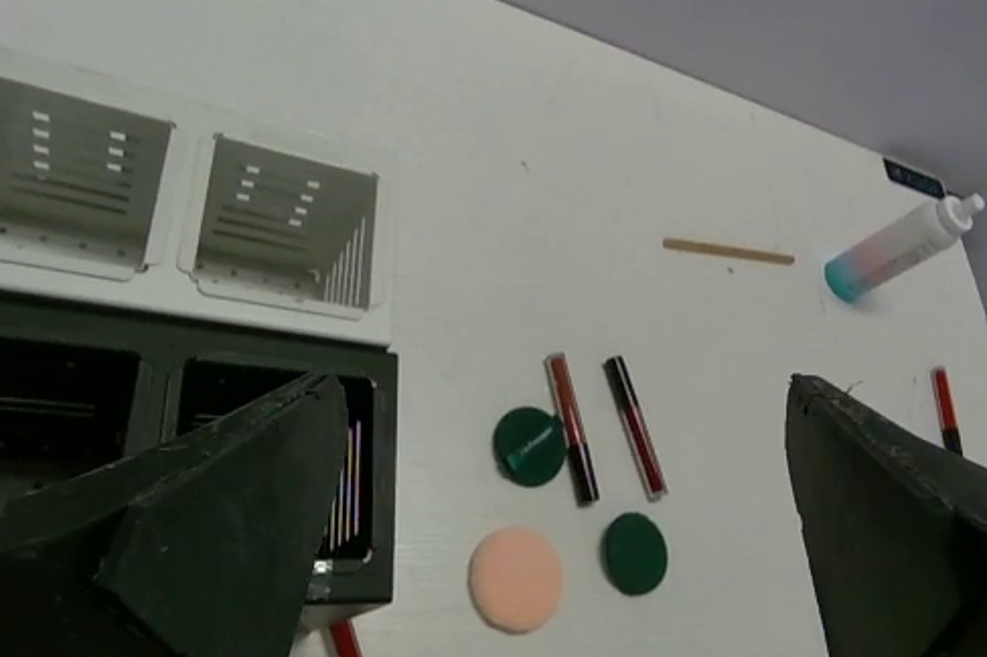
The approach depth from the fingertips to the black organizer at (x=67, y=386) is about 0.090 metres.
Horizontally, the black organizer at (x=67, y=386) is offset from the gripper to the left.
